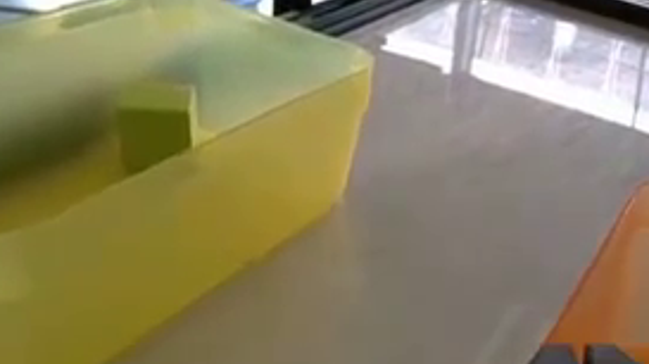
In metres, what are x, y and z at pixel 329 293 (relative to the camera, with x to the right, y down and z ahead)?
(0.003, 0.044, 0.305)

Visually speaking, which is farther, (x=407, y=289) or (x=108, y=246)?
(x=407, y=289)

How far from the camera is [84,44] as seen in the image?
14.25 inches

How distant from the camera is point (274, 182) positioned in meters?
0.31

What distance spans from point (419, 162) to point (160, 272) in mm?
164

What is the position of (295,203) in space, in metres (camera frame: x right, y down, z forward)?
(-0.010, 0.009, 0.328)

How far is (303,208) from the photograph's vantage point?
33.6cm

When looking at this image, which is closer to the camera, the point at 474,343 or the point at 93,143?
the point at 474,343

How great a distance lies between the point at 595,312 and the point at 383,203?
5.82 inches

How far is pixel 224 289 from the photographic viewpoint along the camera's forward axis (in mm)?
307

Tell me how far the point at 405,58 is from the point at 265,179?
237mm

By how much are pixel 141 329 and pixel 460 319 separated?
0.375ft

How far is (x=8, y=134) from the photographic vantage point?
0.35 metres

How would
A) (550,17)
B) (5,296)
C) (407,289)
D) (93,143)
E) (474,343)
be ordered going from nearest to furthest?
(5,296) < (474,343) < (407,289) < (93,143) < (550,17)

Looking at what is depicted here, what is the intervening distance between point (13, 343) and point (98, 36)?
0.538 ft

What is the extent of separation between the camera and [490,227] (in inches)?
13.71

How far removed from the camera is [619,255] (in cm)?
24.1

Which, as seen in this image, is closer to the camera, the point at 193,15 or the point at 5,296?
the point at 5,296

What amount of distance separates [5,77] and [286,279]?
137 millimetres

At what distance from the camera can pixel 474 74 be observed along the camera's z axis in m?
0.50

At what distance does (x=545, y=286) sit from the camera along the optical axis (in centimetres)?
31.2

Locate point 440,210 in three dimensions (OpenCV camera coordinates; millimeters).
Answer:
(55, 13, 359)

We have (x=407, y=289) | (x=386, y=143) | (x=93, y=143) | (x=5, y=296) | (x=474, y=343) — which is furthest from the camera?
(x=386, y=143)
